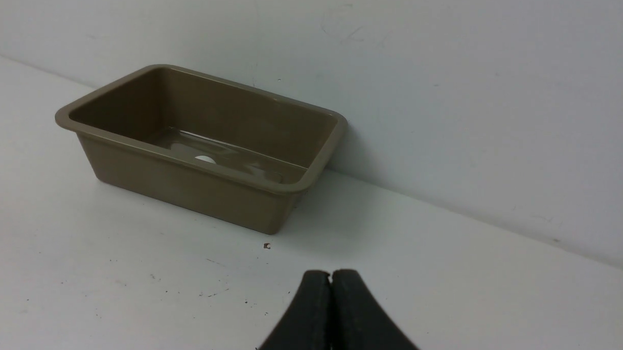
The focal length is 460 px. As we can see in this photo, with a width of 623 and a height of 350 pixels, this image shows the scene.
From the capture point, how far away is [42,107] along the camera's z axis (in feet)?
2.440

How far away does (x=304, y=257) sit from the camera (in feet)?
1.753

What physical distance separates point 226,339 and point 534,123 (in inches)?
17.15

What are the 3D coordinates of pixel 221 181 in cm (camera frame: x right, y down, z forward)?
(-10.0, 0.7, 51.2)

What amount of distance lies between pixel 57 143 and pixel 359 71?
1.419ft

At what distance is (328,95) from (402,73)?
11.2cm

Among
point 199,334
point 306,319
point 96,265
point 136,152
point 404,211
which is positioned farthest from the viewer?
point 404,211

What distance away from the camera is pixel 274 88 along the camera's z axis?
686 mm

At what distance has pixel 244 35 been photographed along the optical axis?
2.168ft

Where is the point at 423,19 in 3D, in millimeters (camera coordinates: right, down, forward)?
(134, -185, 557)

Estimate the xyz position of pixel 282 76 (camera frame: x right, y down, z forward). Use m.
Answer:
(-0.042, -0.142, 0.672)

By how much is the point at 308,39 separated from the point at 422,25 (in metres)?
0.152

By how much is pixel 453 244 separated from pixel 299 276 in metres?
0.219

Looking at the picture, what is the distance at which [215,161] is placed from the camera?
67.3cm

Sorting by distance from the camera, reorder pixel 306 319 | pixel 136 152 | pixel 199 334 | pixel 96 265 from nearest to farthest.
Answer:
pixel 306 319
pixel 199 334
pixel 96 265
pixel 136 152

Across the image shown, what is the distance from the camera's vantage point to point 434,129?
0.622m

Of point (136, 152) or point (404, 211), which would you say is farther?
point (404, 211)

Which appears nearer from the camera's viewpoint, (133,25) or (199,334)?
(199,334)

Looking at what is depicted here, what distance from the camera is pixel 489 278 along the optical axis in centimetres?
55.1

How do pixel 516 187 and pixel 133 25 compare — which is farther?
pixel 133 25

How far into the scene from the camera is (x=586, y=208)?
1.958ft

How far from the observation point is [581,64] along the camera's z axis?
51.7cm

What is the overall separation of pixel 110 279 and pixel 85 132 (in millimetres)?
169
